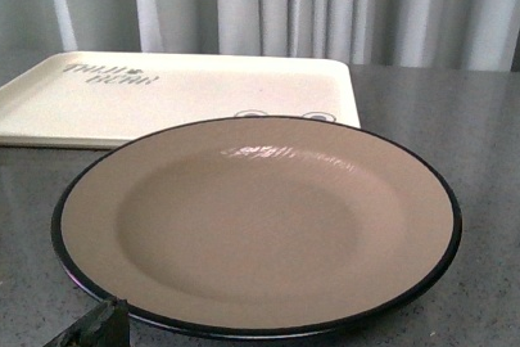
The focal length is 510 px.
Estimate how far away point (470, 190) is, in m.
0.404
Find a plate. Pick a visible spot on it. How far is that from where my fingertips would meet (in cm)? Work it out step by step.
Where the fingertips would meet: at (324, 314), depth ≈ 10.0 cm
Plate: at (234, 228), depth ≈ 32.3 cm
Forward = object depth − fingertip depth = 32.3 − 10.0 = 22.3 cm
Right of the fingertips ≈ -3.9 cm
Down from the fingertips ≈ -0.4 cm
Total distance = √(forward² + right² + down²) = √(22.3² + (-3.9)² + (-0.4)²) = 22.6 cm
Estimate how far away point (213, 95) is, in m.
0.584
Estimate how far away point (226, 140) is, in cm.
37.5
